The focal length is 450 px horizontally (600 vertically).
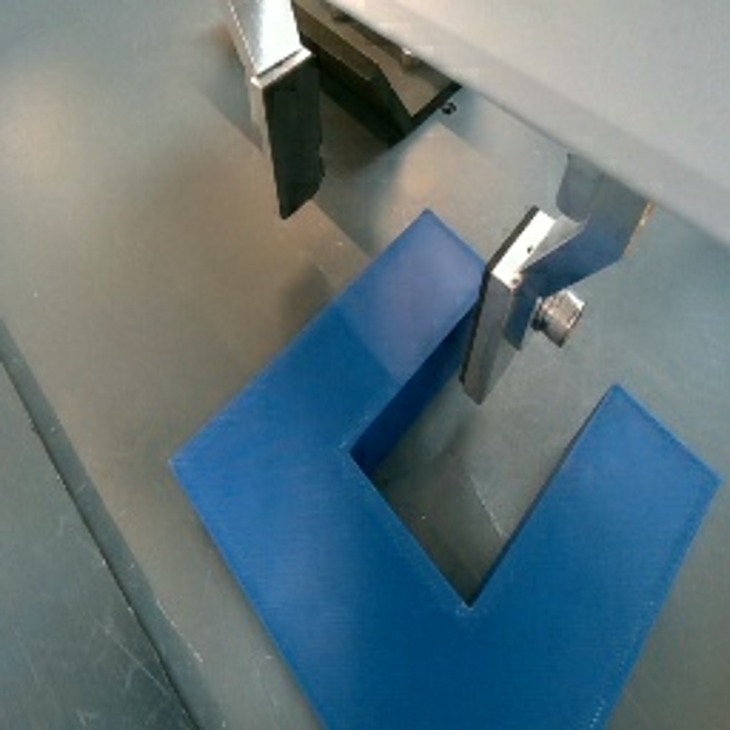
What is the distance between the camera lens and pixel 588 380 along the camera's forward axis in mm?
158

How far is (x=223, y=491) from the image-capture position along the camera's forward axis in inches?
4.29

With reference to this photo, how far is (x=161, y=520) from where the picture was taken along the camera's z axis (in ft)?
0.449

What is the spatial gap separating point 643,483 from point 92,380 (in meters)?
0.172

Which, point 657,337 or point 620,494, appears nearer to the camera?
point 620,494

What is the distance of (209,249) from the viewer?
7.13 inches

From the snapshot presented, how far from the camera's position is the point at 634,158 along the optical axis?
60 millimetres

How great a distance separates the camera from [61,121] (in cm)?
21.4

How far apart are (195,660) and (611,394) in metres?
0.127

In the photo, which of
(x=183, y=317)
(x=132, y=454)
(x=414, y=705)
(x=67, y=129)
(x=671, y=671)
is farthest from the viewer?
(x=67, y=129)

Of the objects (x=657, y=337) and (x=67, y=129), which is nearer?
(x=657, y=337)

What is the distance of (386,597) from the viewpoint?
99 millimetres

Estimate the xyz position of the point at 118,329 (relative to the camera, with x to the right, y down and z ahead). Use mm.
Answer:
(-89, -10, 165)

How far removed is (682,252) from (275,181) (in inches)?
6.57

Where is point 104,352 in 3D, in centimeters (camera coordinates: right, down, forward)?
(-9.2, -0.3, 16.1)

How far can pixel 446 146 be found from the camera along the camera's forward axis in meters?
0.208

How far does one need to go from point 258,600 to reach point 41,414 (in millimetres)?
104

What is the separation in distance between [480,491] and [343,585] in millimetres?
59

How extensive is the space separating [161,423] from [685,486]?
0.505ft

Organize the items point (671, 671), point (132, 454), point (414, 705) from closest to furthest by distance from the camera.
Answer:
point (414, 705)
point (671, 671)
point (132, 454)

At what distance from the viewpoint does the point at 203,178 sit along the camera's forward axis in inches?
7.80

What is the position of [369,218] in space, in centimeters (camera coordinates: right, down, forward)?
(0.5, -4.7, 18.9)

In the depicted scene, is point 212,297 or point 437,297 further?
point 212,297
